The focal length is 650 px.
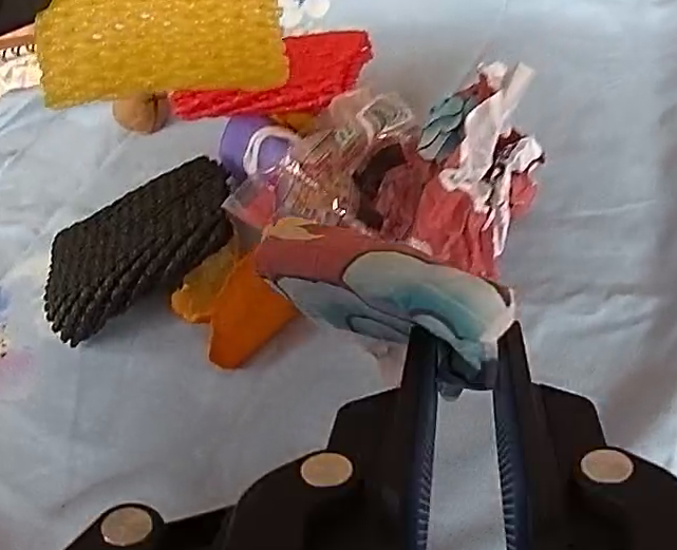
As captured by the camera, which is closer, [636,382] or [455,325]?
[455,325]

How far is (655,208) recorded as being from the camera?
223 mm

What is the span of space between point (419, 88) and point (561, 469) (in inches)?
10.98

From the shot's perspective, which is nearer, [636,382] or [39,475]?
[636,382]

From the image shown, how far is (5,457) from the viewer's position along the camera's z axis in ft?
0.795

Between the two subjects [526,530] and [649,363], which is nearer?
[526,530]

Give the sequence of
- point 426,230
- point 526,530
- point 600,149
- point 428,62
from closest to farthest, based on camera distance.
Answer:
point 526,530 < point 426,230 < point 600,149 < point 428,62

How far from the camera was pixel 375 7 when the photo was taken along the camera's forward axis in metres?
0.392

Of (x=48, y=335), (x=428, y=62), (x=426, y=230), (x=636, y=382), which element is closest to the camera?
(x=636, y=382)

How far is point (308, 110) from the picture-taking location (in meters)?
0.284

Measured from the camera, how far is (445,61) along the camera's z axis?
0.341m

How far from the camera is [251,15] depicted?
18.4cm

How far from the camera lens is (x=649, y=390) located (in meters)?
0.172

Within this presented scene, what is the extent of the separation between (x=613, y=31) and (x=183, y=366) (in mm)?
270

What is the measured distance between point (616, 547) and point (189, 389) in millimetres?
193

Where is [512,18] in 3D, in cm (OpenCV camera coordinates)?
(9.7, -14.7, 34.3)

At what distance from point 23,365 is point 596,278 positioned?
248mm

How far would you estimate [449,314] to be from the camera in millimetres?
105

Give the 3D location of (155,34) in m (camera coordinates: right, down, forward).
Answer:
(-0.055, -0.066, 0.173)

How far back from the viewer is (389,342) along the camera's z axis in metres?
0.125

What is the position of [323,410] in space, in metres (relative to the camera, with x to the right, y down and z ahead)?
(-0.006, 0.045, 0.216)

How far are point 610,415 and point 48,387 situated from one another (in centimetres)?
22.4

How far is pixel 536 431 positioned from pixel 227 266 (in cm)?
18.5
